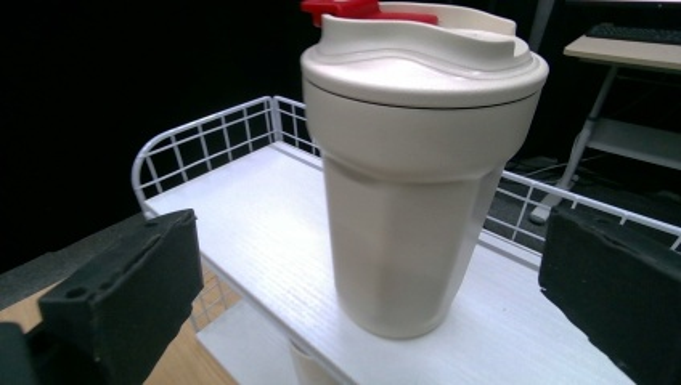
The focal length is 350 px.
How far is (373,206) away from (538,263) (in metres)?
0.16

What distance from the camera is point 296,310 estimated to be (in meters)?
0.20

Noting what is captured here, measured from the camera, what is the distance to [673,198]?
1.64m

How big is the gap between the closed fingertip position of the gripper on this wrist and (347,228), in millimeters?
47

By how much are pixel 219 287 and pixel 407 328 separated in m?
0.35

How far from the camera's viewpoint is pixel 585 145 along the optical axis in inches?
59.32

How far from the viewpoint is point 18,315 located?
1.449ft

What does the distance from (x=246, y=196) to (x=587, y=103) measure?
198.4 centimetres

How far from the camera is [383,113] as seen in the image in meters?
0.11

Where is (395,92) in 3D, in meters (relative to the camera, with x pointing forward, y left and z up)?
(0.109, -0.018, 0.031)

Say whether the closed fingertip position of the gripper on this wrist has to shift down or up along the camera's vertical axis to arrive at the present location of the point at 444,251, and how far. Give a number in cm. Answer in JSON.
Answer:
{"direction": "down", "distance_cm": 1.9}

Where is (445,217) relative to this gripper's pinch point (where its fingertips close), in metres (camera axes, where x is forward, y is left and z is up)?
(0.026, -0.033, -0.003)

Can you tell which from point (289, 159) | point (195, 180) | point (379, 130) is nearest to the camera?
point (379, 130)

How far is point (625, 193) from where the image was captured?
1672mm

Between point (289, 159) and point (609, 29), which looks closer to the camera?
point (289, 159)

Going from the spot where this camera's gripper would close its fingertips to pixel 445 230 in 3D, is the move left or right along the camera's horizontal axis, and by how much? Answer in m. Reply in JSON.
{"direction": "right", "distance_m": 0.034}

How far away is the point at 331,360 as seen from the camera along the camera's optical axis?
181 mm

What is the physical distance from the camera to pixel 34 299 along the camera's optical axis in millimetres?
460

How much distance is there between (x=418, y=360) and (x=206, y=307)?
1.108 ft

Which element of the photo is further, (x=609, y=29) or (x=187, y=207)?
(x=609, y=29)

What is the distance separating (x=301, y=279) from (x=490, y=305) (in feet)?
0.38

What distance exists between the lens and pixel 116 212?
138.5 centimetres

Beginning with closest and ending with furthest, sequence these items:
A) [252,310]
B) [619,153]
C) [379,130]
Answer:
[379,130] → [252,310] → [619,153]

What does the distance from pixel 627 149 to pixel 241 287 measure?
5.597 ft

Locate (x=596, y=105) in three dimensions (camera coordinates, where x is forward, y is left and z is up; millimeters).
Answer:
(1469, -1088, 370)

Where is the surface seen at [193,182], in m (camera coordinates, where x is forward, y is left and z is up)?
(0.323, 0.135, 0.009)
